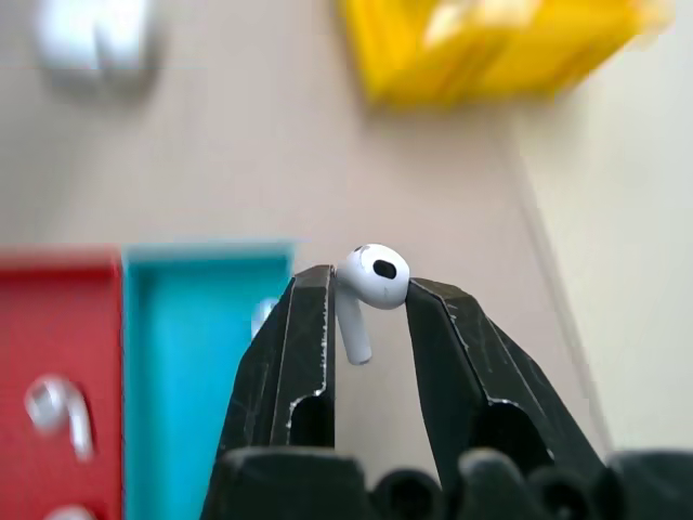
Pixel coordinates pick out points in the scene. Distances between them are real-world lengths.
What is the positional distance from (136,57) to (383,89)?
0.133m

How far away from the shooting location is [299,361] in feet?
0.211

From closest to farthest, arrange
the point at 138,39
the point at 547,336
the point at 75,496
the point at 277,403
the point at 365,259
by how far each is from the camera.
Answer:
the point at 277,403
the point at 365,259
the point at 75,496
the point at 138,39
the point at 547,336

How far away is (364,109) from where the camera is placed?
0.274 m

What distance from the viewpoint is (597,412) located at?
10.20 inches

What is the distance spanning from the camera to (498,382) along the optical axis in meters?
0.063

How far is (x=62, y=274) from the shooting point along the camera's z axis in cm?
17.9

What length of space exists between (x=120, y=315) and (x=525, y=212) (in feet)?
0.826

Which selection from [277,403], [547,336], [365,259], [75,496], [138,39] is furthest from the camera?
[547,336]

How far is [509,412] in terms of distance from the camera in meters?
0.061

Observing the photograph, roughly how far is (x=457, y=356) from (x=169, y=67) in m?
0.244

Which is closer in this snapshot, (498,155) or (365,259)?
(365,259)

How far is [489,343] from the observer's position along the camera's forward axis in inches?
2.74

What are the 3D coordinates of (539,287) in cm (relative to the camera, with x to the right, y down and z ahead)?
(12.8, 1.9, 27.6)

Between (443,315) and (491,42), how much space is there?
0.201 m

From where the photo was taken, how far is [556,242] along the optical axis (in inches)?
11.50

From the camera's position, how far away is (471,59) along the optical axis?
0.769ft

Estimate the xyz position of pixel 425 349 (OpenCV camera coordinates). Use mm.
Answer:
(17, 18, 86)

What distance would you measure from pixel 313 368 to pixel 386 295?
0.117ft

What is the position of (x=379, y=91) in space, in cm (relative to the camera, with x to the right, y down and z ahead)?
(2.3, -10.0, 25.5)

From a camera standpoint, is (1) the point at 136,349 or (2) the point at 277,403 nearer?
(2) the point at 277,403

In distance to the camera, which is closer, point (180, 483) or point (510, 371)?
point (510, 371)

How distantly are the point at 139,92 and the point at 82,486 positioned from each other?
193mm
